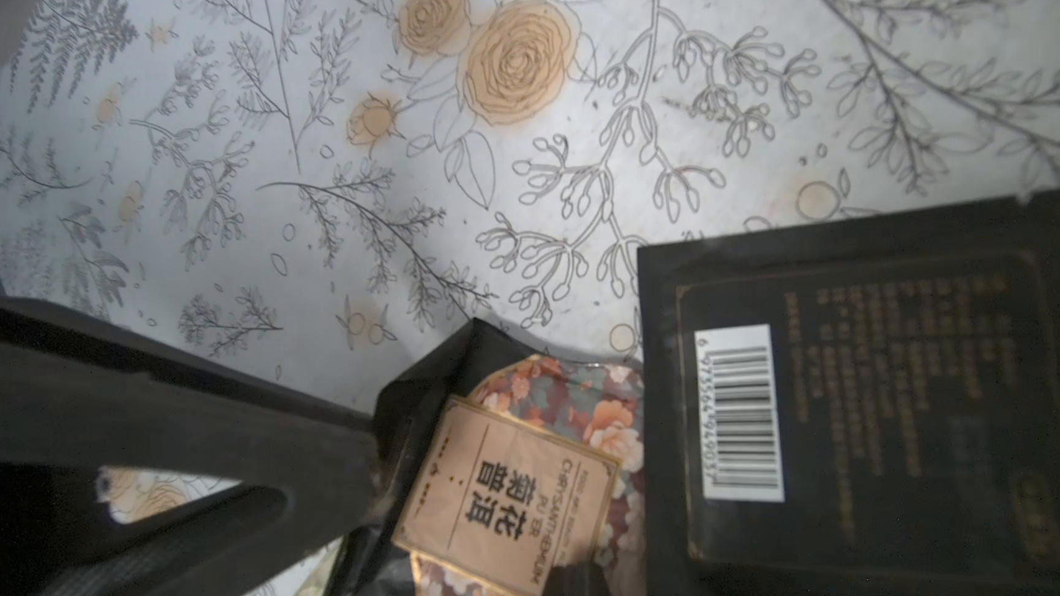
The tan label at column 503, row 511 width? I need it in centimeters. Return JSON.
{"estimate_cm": 4.7}
